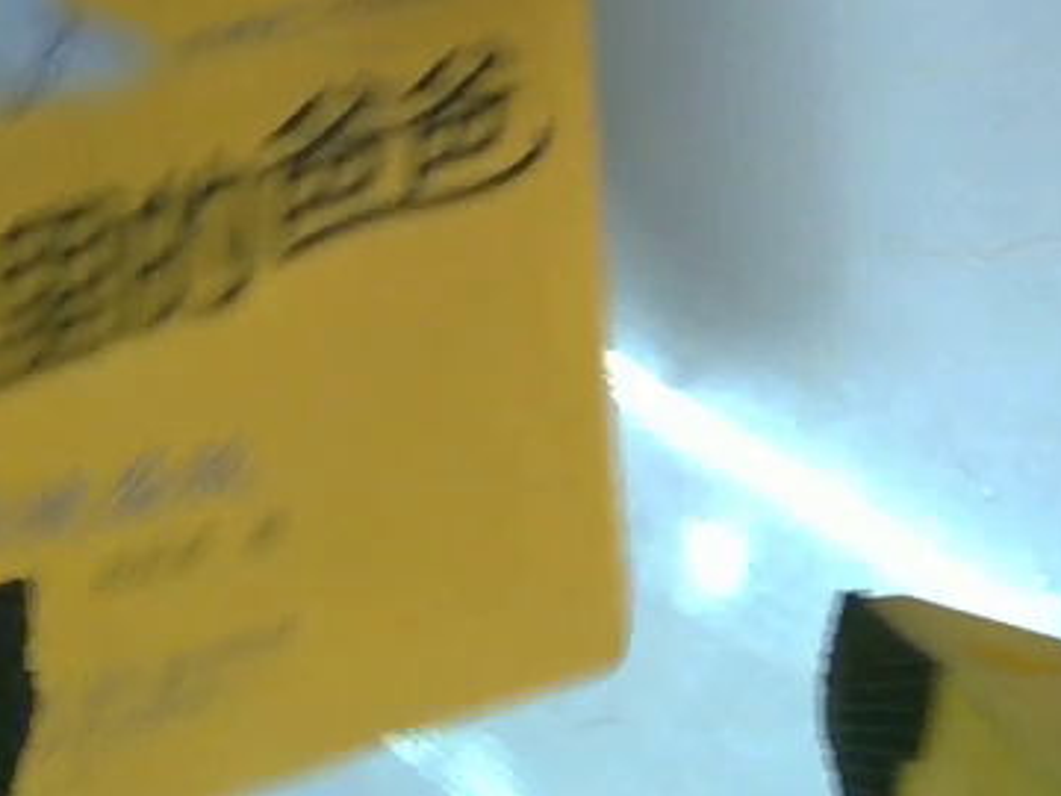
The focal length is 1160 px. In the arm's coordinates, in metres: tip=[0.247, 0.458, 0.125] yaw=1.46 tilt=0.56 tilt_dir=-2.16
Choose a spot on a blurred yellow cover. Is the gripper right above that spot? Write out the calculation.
Blurred yellow cover: pixel (10, 116)
Going straight down, the gripper lands at: (761, 311)
Error right in the image ≈ -0.047 m
Error up in the image ≈ 0.040 m
Image right, in the arm's axes = (cos(yaw), sin(yaw)) = (cos(1.46), sin(1.46)) = (0.111, 0.994)
Image up, in the arm's axes = (-sin(yaw), cos(yaw)) = (-0.994, 0.111)
Move = error right × image right + error up × image up = -0.047 × (0.111, 0.994) + 0.040 × (-0.994, 0.111) = (-0.045, -0.042) m
New position = tip + move = (0.247, 0.458) + (-0.045, -0.042) = (0.202, 0.416) m
Distance to move = √((-0.045)² + (-0.042)²) = 0.062 m
Lined up (within 0.02 m)? 0.062 ≥ 0.02, so no
